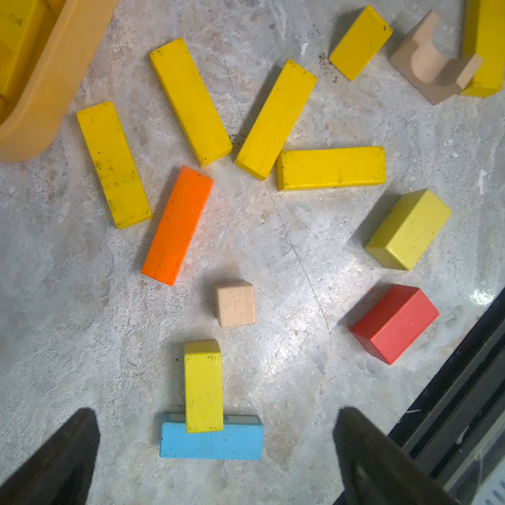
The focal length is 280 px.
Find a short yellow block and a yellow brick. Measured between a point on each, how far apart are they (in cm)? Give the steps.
Short yellow block: at (203, 353), depth: about 21.6 cm
Yellow brick: at (295, 83), depth: about 23.3 cm
Gap in the image plane: about 21.6 cm
Depth gap = 23.3 - 21.6 = 1.7 cm
Total distance = sqrt(gap in the image plane^2 + depth gap^2) = sqrt(21.6^2 + 1.7^2) = 21.7 cm
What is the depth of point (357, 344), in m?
0.258
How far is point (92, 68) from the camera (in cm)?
23.3
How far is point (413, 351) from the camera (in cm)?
26.2
